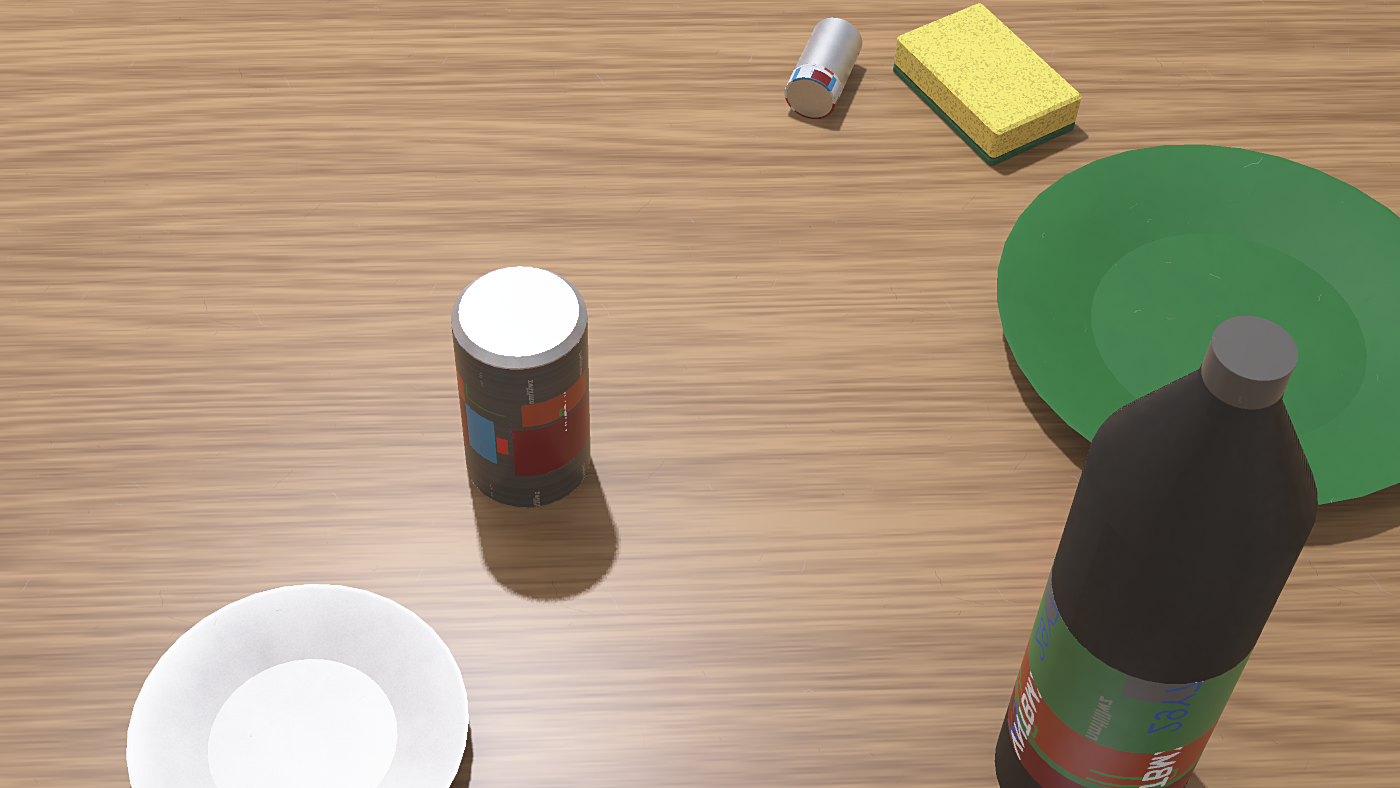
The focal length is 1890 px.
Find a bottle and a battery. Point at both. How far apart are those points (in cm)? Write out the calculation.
Bottle: at (1164, 574), depth ~ 70.5 cm
Battery: at (823, 68), depth ~ 116.9 cm
Offset in the image plane ~ 28.5 cm
Depth offset = 116.9 - 70.5 = 46.4 cm
Straight-line distance = sqrt(offset in the image plane**2 + depth offset**2) = sqrt(28.5**2 + 46.4**2) = 54.5 cm
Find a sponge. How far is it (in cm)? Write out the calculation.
Location: (986, 84)
Opposite edges: (924, 25), (1047, 141)
Span in pixels = sqrt((1047 - 924)**2 + (141 - 25)**2) = 169 px
Physical span ~ 11.0 cm
Distance = focal length * physical span / span in pixels = 1890 * 11.0 / 169 = 123.0 cm
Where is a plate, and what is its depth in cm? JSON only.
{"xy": [1201, 258], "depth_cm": 111.6}
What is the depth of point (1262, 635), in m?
0.957
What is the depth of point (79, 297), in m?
1.075
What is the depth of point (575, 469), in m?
0.983
